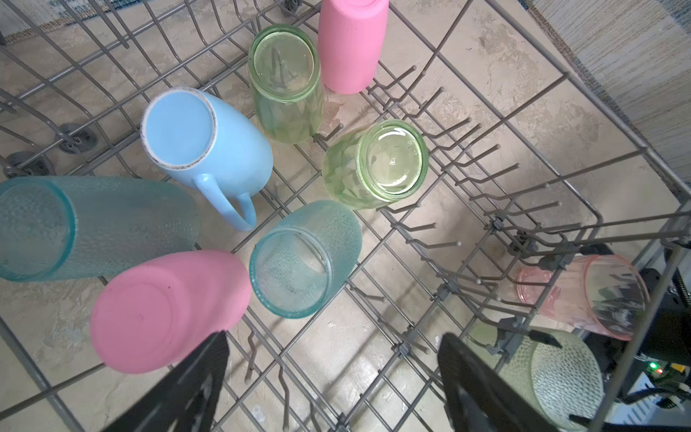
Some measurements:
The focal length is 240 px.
Question: Would a gripper entering from the left border of the photo reach the teal tumbler @ [80, 227] sooner than one entering from the right border?
Answer: Yes

Question: Which way, left or right, should you tell someone standing behind the camera and facing the same way to turn so the light-blue handled mug is straight ahead?
Answer: Left

Question: Measuring the gap starting at the gripper and ending at the teal tumbler @ [80, 227], which direction would the ruler point, from the camera's view, right or left?
Answer: Left

Question: For an observer opposite the camera and looking at it, does the opaque pink tumbler @ [351, 20] appear to the left of the light-blue handled mug?
Answer: Yes

Question: Towing the teal tumbler @ [80, 227] and the opaque pink tumbler @ [351, 20] away from the lens together, is the teal tumbler @ [80, 227] the trailing one?
Answer: Yes

Question: Suppose a lens blur is added that grows stronger with distance from the camera. Which of the opaque pink tumbler @ [351, 20] or the teal tumbler @ [80, 227] would be less blurred?
Answer: The teal tumbler

